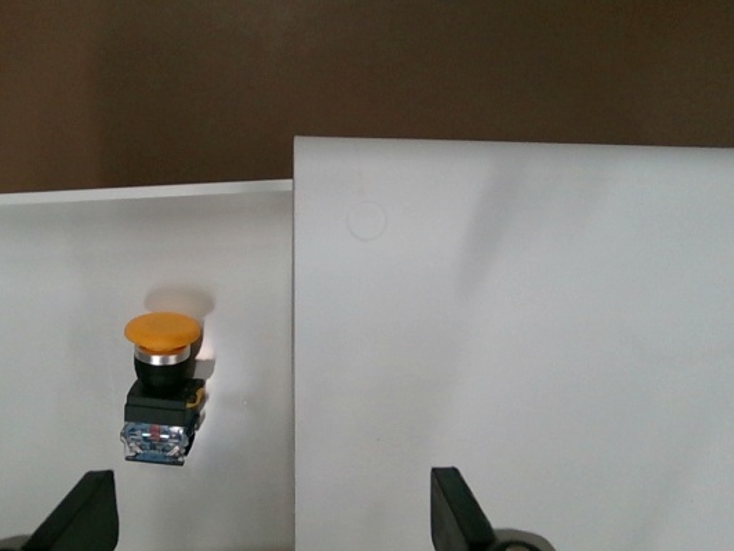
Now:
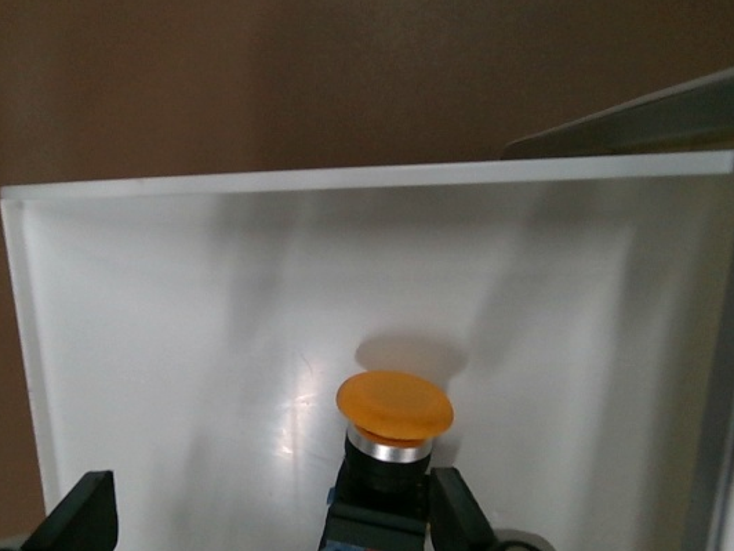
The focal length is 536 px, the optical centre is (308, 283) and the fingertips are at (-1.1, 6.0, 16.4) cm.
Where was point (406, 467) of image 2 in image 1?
[171, 367]
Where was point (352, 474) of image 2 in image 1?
[139, 377]
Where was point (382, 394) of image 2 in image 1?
[157, 325]
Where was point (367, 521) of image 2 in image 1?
[150, 406]
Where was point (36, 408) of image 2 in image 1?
out of view
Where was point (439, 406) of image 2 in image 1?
[191, 328]
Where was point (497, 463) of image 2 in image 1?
[240, 366]
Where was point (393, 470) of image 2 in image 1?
[163, 370]
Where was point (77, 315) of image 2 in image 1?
out of view
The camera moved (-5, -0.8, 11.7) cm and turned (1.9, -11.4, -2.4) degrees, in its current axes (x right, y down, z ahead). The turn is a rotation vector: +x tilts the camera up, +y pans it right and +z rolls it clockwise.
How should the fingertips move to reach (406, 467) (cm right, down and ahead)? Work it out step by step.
In image 1: (171, 367)
Lens distortion: small
Without the rotation = (171, 367) rotated by (-1.9, 11.4, 2.4) degrees = (276, 379)
Parallax in x = 276 - 406 = -130 px
Pixels from centre = 276 - 308 = -32 px
Depth = (focal length * move right - pixels from centre * move ahead) / parallax = (536 * (-5) - (-32) * 11.7) / (-130) = (-2680 - (-374.4)) / (-130) = -2305.6 / (-130) = 17.7 cm
Right of the camera = (x - centre x) * depth / focal length = (406 - 308) * 17.7 / 536 = 3.2 cm
Down from the camera = (y - centre y) * depth / focal length = (467 - 283) * 17.7 / 536 = 6.1 cm
Offset = (right, down, depth) - fingertips = (3.2, 6.1, 17.7) - (-1.1, 6.0, 16.4) = (4.3, 0.1, 1.3) cm
Would closing now pinch that exact spot? maybe
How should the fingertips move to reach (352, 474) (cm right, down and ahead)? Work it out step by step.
In image 1: (139, 377)
Lens distortion: small
Without the rotation = (139, 377) rotated by (-1.9, 11.4, 2.4) degrees = (246, 386)
Parallax in x = 246 - 352 = -106 px
Pixels from centre = 246 - 308 = -62 px
Depth = (focal length * move right - pixels from centre * move ahead) / parallax = (536 * (-5) - (-62) * 11.7) / (-106) = (-2680 - (-725.4)) / (-106) = -1954.6 / (-106) = 18.4 cm
Right of the camera = (x - centre x) * depth / focal length = (352 - 308) * 18.4 / 536 = 1.5 cm
Down from the camera = (y - centre y) * depth / focal length = (474 - 283) * 18.4 / 536 = 6.6 cm
Offset = (right, down, depth) - fingertips = (1.5, 6.6, 18.4) - (-1.1, 6.0, 16.4) = (2.6, 0.6, 2.0) cm
Would closing now pinch that exact spot? no
